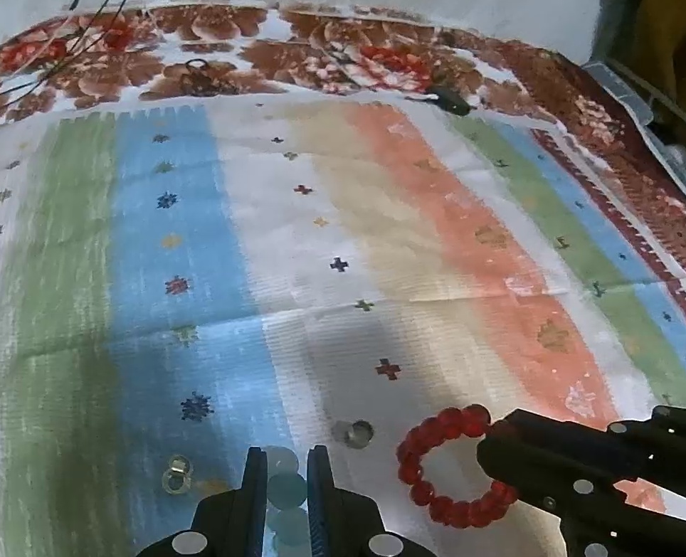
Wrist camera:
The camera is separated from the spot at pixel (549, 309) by 0.423 metres.
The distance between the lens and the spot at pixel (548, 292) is 0.443 metres.
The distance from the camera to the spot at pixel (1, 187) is 0.383 metres.
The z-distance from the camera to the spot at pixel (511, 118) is 0.797 metres.
